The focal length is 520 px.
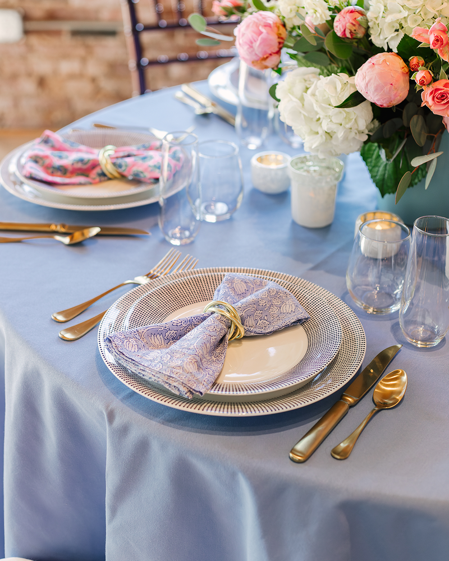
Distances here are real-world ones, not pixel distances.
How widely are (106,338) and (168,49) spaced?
3.49 meters

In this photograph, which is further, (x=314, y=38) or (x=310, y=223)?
(x=310, y=223)

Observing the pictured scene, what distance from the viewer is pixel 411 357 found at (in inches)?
28.8

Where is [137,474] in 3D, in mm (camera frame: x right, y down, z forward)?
(-109, 243, 647)

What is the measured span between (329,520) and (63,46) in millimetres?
3894

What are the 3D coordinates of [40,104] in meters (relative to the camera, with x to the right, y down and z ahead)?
(-1.40, -1.34, 3.92)

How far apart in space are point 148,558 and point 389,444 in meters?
0.35

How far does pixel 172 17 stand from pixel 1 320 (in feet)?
10.9

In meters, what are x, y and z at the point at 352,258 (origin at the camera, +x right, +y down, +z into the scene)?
(0.20, -0.03, 0.80)

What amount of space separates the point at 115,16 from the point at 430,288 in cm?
357

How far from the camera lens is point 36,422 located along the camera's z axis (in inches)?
30.6

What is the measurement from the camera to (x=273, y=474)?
56cm

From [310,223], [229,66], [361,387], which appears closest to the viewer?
[361,387]

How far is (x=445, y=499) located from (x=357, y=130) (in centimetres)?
58

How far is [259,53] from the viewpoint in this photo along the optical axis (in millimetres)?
915

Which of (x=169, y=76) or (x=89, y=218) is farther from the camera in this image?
(x=169, y=76)

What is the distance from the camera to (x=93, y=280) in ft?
2.98

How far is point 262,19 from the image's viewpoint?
2.92ft

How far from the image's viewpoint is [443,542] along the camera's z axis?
0.54m

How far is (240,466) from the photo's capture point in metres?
0.56

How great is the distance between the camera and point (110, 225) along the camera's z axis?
1.09 m

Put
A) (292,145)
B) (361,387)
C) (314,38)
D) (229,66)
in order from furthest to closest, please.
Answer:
(229,66)
(292,145)
(314,38)
(361,387)

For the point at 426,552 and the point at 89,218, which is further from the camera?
the point at 89,218
